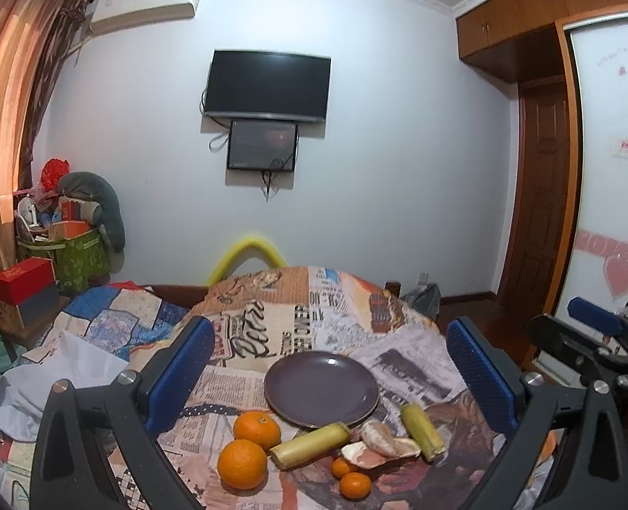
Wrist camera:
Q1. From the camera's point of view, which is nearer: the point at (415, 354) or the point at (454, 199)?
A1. The point at (415, 354)

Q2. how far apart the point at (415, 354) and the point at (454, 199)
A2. ~1.72 m

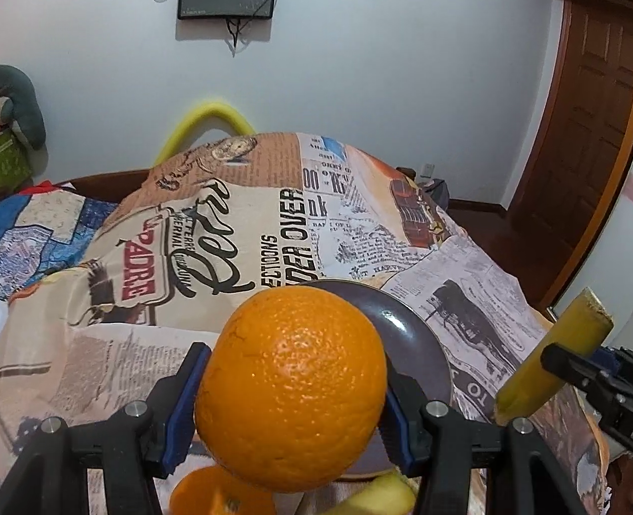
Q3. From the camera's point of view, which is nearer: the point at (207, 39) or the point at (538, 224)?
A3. The point at (207, 39)

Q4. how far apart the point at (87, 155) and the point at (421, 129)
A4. ~1.79 m

